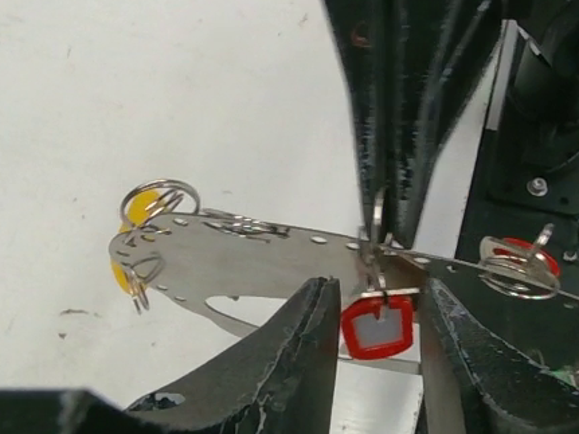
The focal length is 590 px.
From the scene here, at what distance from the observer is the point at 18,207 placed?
44.8 cm

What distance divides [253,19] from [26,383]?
1.051ft

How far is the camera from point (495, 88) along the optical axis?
43.8 centimetres

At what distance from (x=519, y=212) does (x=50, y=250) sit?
1.065 feet

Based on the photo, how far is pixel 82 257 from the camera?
422 millimetres

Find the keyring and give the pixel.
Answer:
(246, 225)

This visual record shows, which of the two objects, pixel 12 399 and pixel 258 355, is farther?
pixel 258 355

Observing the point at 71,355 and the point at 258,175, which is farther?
the point at 258,175

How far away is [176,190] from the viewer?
16.92 inches

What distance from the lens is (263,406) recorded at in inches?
2.82

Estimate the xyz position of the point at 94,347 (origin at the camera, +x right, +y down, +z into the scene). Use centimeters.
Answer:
(-12.1, 8.3, 39.1)

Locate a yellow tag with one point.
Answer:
(135, 214)

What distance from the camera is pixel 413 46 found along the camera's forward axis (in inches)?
5.21

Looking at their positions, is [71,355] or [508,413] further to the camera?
[71,355]

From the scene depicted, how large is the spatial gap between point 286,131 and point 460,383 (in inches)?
14.92

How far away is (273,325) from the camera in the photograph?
11.0 centimetres

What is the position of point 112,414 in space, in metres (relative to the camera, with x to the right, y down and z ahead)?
(-0.011, 0.012, 0.038)

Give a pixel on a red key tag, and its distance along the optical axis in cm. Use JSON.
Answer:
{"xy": [378, 331], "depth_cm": 16.8}

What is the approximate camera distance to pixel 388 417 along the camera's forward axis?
1.121 ft

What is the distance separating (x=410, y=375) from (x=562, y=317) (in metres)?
0.194
